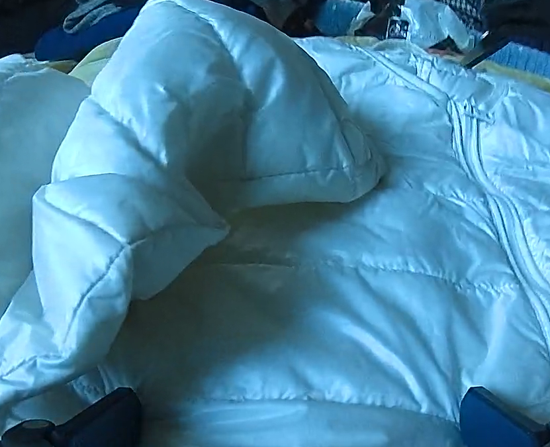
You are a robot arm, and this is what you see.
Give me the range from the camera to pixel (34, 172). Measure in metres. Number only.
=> 0.144
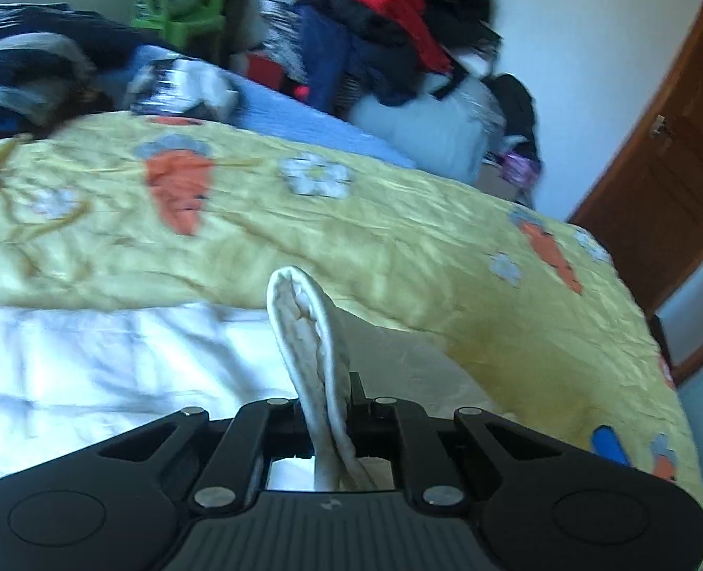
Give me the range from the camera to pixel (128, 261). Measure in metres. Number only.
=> 0.310
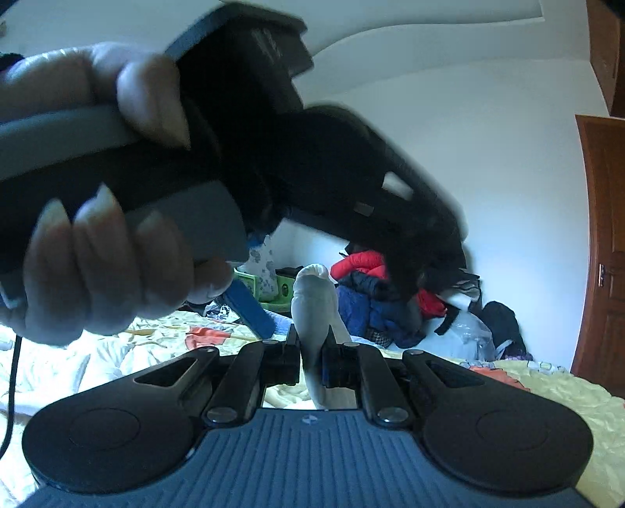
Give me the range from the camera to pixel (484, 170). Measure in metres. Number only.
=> 1.715
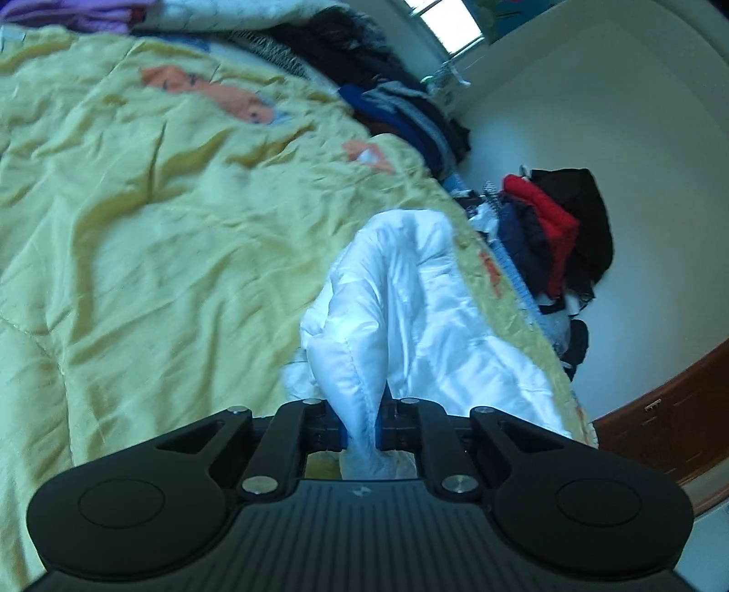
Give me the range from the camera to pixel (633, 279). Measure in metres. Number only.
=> 1.736
